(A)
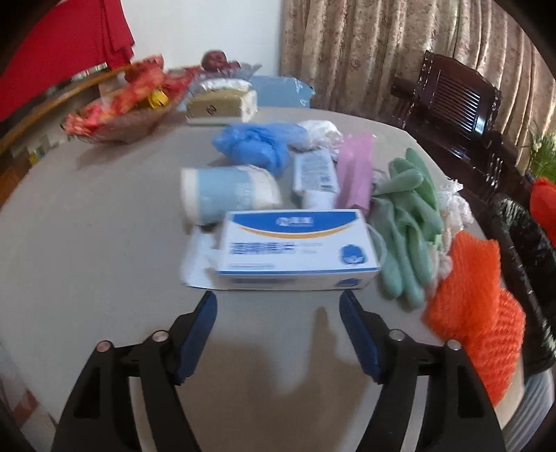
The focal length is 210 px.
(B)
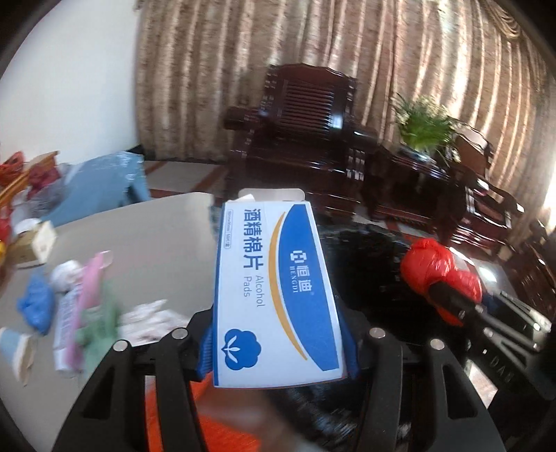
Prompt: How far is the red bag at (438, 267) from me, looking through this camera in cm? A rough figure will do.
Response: About 13 cm

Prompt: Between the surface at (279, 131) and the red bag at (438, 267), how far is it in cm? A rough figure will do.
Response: About 159 cm

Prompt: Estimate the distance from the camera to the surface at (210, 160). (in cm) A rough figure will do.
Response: About 191 cm

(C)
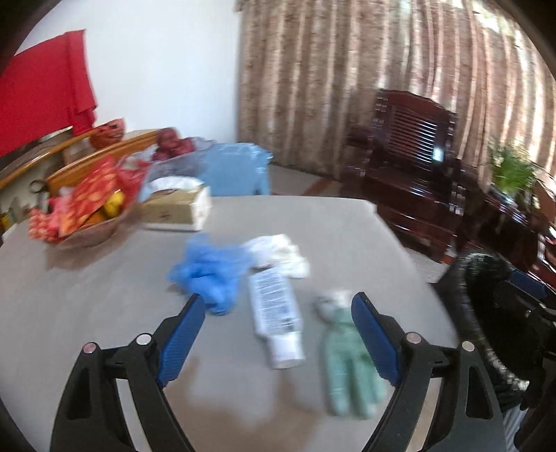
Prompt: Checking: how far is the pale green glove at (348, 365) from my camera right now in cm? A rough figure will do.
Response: About 16 cm

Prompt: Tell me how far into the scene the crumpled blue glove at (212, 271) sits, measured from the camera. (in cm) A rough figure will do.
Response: About 23 cm

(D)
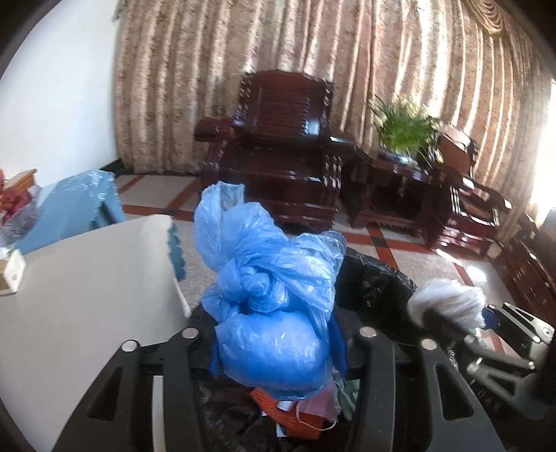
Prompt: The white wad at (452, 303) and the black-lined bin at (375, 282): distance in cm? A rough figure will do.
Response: About 19 cm

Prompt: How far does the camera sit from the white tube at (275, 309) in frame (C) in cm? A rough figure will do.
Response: About 23 cm

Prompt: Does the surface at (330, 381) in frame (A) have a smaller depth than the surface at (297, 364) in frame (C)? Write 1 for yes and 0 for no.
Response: 1

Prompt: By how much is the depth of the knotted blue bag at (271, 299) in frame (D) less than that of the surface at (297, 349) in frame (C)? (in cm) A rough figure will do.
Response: 10 cm

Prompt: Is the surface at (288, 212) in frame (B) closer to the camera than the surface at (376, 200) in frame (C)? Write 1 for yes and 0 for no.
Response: 1

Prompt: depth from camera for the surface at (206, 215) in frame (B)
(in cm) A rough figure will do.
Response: About 41 cm

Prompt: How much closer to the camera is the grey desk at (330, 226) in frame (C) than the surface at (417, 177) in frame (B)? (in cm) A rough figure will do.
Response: 126 cm

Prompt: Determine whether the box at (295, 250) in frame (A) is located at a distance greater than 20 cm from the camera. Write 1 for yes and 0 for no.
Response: 0

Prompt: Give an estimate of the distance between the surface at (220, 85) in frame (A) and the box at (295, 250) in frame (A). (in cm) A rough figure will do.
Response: About 36 cm

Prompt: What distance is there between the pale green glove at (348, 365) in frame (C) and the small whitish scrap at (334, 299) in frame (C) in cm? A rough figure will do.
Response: About 10 cm

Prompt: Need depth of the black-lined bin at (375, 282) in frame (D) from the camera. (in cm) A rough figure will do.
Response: About 30 cm

